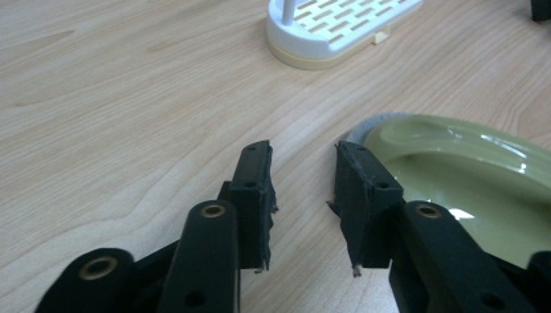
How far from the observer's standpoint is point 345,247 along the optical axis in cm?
15.4

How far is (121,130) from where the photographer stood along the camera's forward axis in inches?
7.22

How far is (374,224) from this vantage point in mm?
78

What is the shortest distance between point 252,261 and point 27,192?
15.3cm

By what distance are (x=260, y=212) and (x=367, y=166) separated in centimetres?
3.6

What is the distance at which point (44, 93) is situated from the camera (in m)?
0.194

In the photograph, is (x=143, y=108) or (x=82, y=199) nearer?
(x=82, y=199)

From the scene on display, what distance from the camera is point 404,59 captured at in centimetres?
23.4

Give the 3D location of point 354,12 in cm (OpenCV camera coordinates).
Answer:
(6.6, -12.1, 24.0)

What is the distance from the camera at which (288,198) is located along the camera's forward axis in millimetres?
167

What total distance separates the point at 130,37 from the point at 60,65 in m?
0.053

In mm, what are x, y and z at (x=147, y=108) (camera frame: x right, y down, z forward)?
(-86, -33, 193)

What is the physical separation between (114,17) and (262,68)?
0.134 m

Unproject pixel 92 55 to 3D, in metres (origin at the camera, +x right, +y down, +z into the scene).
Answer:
(-0.137, -0.076, 0.215)

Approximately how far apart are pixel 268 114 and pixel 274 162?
3.7 centimetres

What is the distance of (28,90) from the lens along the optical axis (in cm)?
19.4

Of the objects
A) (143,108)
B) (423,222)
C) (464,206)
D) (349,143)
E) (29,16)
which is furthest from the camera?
(29,16)

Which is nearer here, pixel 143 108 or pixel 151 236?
pixel 151 236

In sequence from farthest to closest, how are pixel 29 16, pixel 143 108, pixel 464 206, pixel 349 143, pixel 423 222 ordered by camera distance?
pixel 29 16 > pixel 143 108 > pixel 464 206 > pixel 349 143 > pixel 423 222

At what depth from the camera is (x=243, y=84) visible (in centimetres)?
20.9

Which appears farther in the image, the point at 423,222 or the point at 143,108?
the point at 143,108

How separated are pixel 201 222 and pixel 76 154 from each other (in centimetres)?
14.7

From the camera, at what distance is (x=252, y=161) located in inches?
3.62
